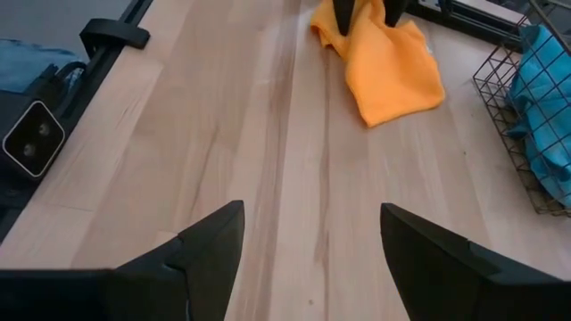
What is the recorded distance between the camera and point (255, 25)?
1.238ft

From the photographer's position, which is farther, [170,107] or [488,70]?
[488,70]

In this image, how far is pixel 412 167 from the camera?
330mm

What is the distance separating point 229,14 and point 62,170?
26.8cm

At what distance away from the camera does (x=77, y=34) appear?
11.78 inches

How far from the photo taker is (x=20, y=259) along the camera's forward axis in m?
0.187

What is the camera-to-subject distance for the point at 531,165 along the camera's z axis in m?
0.358

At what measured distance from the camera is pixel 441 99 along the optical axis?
394mm

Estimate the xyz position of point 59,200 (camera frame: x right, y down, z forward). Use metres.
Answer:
(-0.168, 0.028, 0.211)

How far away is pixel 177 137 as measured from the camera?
26.4 centimetres

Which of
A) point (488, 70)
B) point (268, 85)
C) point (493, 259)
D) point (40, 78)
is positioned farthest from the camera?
point (488, 70)

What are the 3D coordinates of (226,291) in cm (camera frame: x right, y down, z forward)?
(-1.8, 3.8, 8.5)

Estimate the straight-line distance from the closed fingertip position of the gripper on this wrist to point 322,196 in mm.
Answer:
169

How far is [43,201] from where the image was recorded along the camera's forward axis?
0.208 meters

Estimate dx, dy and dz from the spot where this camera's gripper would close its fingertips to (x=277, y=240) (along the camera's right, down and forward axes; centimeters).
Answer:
(-1.9, 4.6, 13.3)

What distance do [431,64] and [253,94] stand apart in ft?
0.792

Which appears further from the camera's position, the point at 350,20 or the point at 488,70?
the point at 488,70

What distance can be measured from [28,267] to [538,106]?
20.93 inches

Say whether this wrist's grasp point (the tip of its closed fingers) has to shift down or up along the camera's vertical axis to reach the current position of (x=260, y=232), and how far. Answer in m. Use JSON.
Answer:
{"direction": "down", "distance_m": 0.040}

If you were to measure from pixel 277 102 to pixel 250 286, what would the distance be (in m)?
0.190

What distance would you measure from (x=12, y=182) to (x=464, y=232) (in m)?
0.395

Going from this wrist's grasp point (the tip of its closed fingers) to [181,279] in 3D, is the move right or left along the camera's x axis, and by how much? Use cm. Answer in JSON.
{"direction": "left", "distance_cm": 3.1}

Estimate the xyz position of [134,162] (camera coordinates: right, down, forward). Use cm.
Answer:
(-12.8, 0.0, 24.1)

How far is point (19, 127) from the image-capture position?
0.597 feet

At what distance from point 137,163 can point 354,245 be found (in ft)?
0.656

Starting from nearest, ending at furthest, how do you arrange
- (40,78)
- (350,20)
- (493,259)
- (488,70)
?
(493,259)
(40,78)
(350,20)
(488,70)

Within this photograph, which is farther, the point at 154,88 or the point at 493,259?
the point at 154,88
